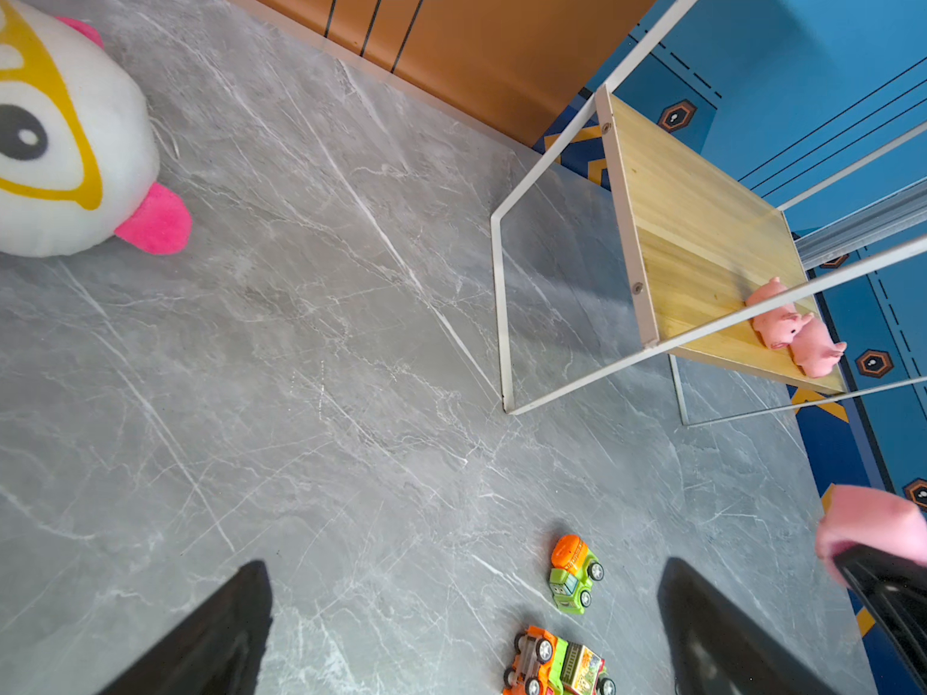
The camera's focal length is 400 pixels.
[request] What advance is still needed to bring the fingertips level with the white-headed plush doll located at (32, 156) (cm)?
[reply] 13.9
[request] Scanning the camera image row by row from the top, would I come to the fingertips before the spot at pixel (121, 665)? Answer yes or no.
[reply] Yes.
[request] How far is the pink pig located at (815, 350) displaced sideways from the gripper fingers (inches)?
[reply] 11.0 to the right
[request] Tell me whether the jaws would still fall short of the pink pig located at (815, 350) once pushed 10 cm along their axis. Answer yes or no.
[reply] Yes.
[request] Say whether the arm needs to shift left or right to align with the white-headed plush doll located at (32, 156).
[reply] left
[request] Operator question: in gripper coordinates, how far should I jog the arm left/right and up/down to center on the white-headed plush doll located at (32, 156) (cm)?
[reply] 19.8 to the left, then 8.1 up
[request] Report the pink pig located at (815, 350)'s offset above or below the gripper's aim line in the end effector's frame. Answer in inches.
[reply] 2.3 down
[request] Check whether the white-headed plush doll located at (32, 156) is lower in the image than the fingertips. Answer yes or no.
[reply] No.
